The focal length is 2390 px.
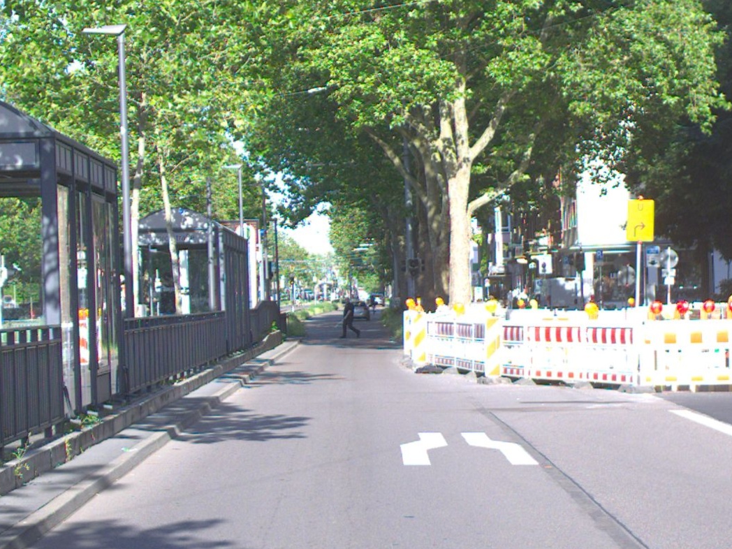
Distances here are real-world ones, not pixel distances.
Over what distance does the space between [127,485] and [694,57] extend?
45.7 meters

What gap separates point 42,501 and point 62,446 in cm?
276

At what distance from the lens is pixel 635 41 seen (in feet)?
205

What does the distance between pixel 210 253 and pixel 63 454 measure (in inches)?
1164

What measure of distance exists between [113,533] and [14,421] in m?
2.58

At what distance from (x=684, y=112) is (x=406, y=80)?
46.9 feet

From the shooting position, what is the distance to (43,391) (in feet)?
62.5

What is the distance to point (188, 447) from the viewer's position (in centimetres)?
2341

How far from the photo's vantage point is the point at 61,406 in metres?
20.0

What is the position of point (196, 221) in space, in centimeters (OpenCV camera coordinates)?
(-309, -96, 4362)

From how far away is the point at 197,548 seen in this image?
14256 millimetres

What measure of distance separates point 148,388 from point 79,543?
1283 centimetres

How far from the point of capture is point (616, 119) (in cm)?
6945

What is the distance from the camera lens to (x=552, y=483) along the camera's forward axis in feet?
62.8

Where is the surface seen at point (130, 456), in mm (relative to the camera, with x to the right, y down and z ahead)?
(-2046, 1567, 20734)

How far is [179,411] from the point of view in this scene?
28.0 metres

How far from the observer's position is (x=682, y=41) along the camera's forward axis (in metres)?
61.6

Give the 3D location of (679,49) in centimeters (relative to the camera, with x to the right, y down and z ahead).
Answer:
(799, -569, 6115)
